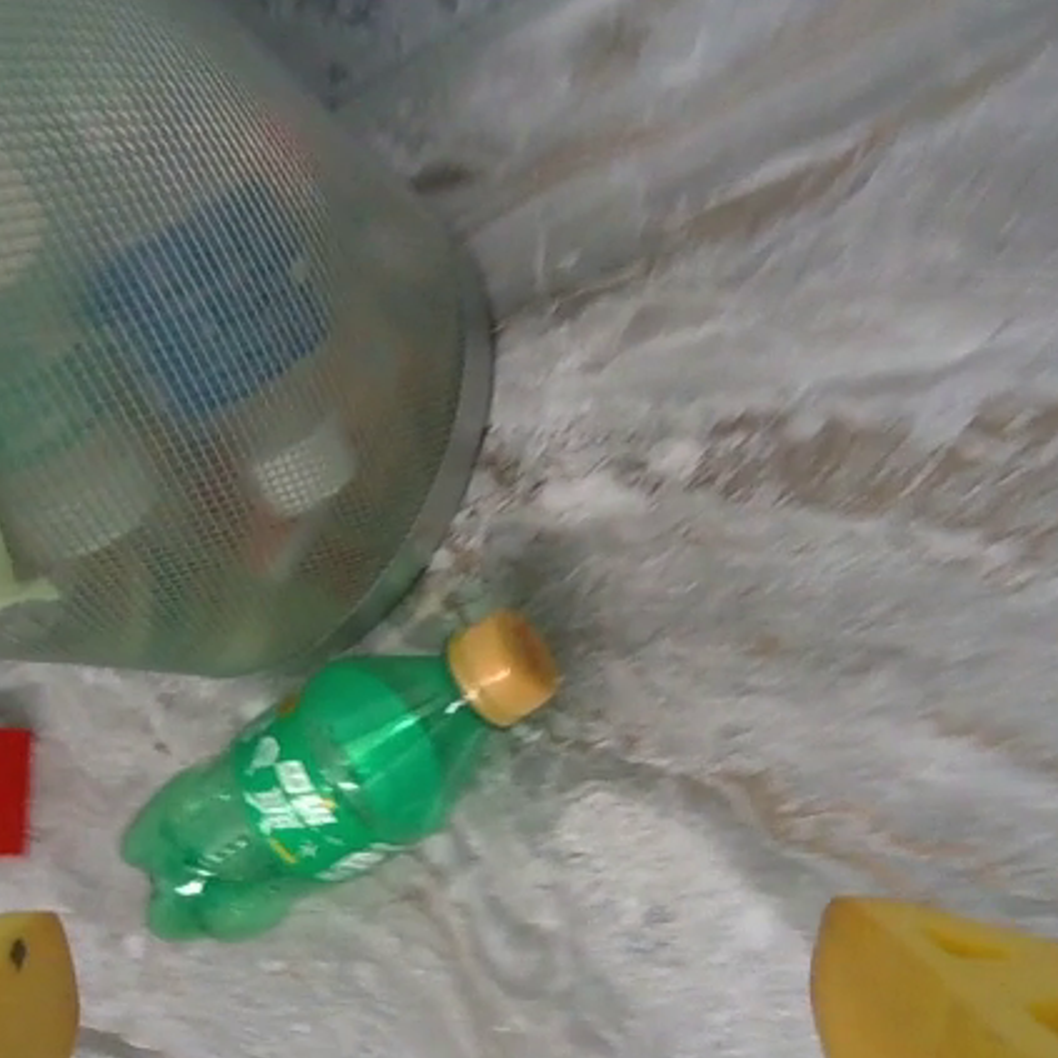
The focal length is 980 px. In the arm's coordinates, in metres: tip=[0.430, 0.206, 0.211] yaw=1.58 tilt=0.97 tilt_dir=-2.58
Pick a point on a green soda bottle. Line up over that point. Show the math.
Green soda bottle: pixel (356, 769)
Going straight down, the gripper lands at: (920, 928)
Gap right in the image ≈ -0.129 m
Gap up in the image ≈ 0.046 m
Image right, in the arm's axes = (cos(yaw), sin(yaw)) = (cos(1.58), sin(1.58)) = (-0.009, 1.000)
Image up, in the arm's axes = (-sin(yaw), cos(yaw)) = (-1.000, -0.009)
Move = gap right · image right + gap up · image up = -0.129 · (-0.009, 1.000) + 0.046 · (-1.000, -0.009) = (-0.045, -0.129) m
Target = tip + move = (0.430, 0.206) + (-0.045, -0.129) = (0.385, 0.077) m
Distance to move = √((-0.045)² + (-0.129)²) = 0.137 m
Lined up already (within 0.02 m)? 0.137 ≥ 0.02, so no
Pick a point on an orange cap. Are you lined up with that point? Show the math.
Orange cap: pixel (498, 659)
Going straight down, the gripper lands at: (920, 928)
Gap right in the image ≈ -0.085 m
Gap up in the image ≈ 0.073 m
Image right, in the arm's axes = (cos(yaw), sin(yaw)) = (cos(1.58), sin(1.58)) = (-0.009, 1.000)
Image up, in the arm's axes = (-sin(yaw), cos(yaw)) = (-1.000, -0.009)
Move = gap right · image right + gap up · image up = -0.085 · (-0.009, 1.000) + 0.073 · (-1.000, -0.009) = (-0.072, -0.086) m
Target = tip + move = (0.430, 0.206) + (-0.072, -0.086) = (0.358, 0.120) m
Distance to move = √((-0.072)² + (-0.086)²) = 0.112 m
Lined up (within 0.02 m)? 0.112 ≥ 0.02, so no
